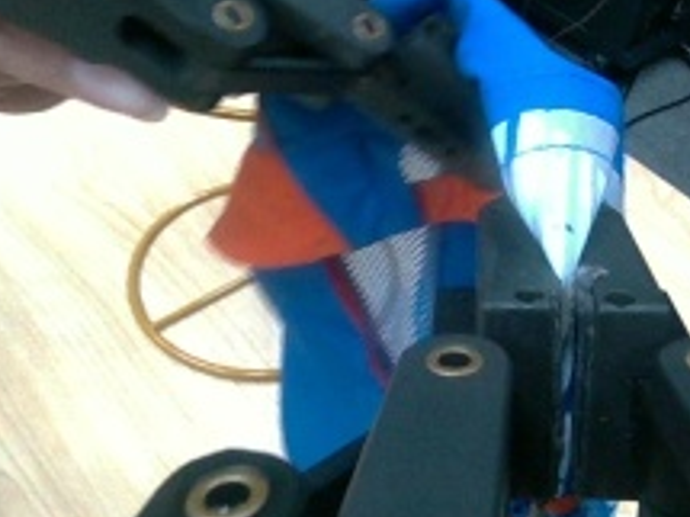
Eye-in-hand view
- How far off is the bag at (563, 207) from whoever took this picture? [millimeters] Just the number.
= 91
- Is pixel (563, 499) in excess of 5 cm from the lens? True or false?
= true
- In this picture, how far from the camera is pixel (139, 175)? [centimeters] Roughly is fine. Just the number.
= 50
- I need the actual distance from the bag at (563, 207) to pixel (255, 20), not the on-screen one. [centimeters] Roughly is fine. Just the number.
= 6
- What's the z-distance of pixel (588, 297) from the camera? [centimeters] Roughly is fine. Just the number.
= 8
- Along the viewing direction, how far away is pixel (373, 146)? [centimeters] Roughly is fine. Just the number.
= 15
